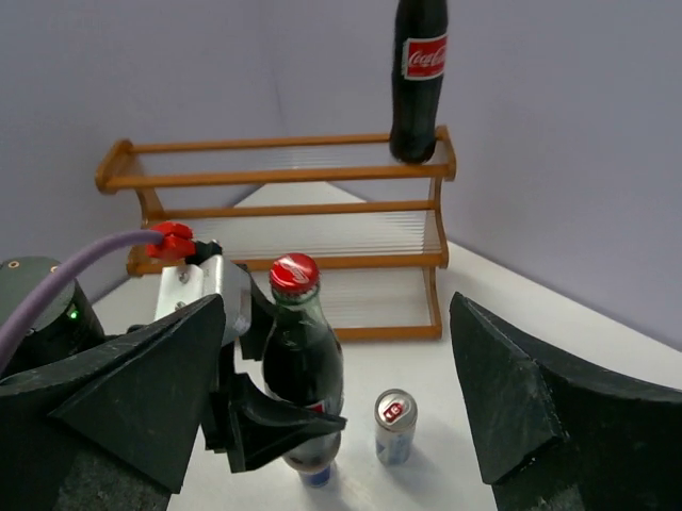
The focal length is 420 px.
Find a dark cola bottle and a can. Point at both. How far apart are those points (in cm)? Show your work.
Dark cola bottle: pixel (302, 356), depth ≈ 27.2 cm
Can: pixel (396, 407), depth ≈ 50.3 cm
Gap across the image ≈ 14.8 cm
Depth gap = 50.3 - 27.2 = 23.1 cm
Total distance = √(gap across the image² + depth gap²) = √(14.8² + 23.1²) = 27.4 cm
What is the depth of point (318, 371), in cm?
28.0
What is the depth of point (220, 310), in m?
0.147
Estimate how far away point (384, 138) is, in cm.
61.4
